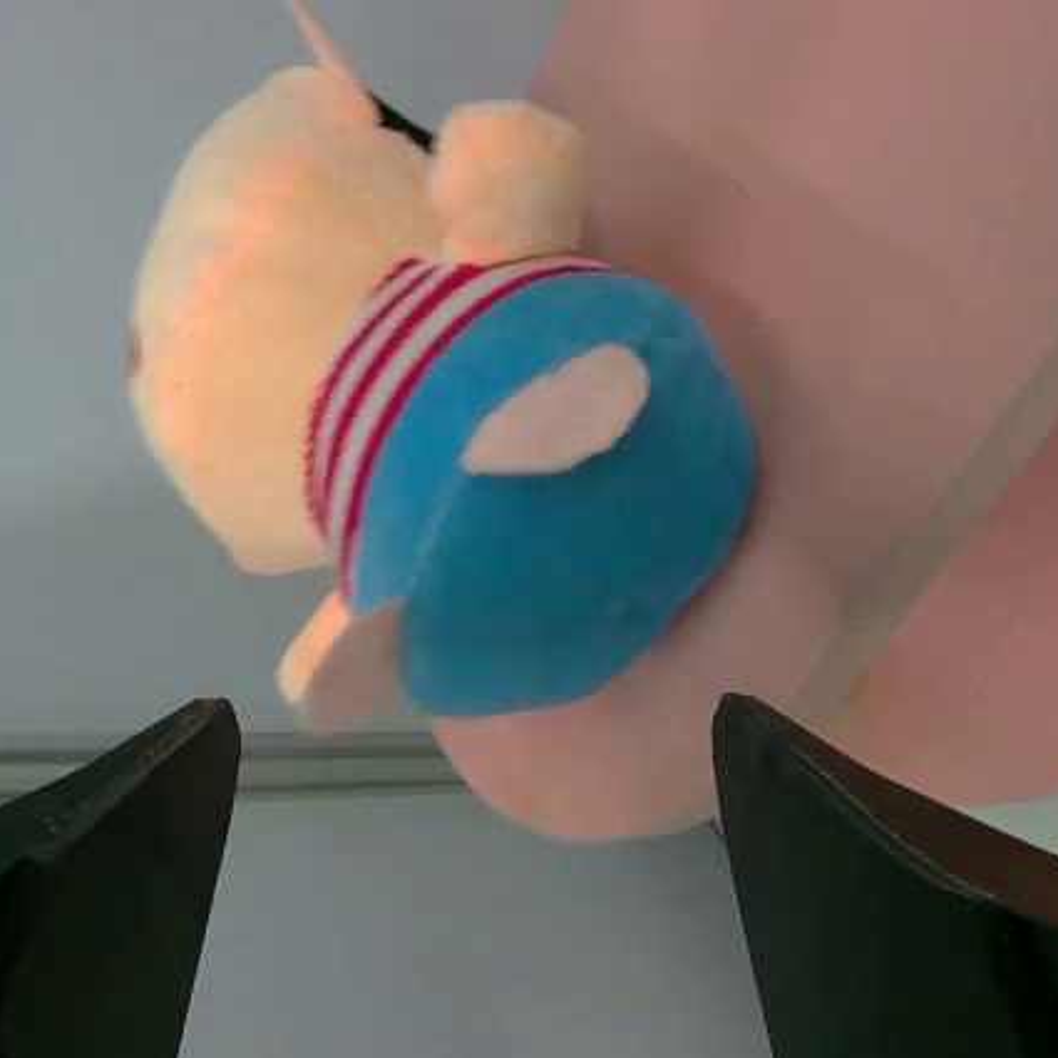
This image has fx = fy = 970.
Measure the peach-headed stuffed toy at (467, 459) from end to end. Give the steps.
Real size ≈ 14.9 cm
Edge pixels: (266, 86), (592, 689)
Apparent size = √((592 − 266)² + (689 − 86)²) = 685 px
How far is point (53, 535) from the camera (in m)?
0.447
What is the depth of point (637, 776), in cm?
21.8
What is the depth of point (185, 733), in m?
0.127
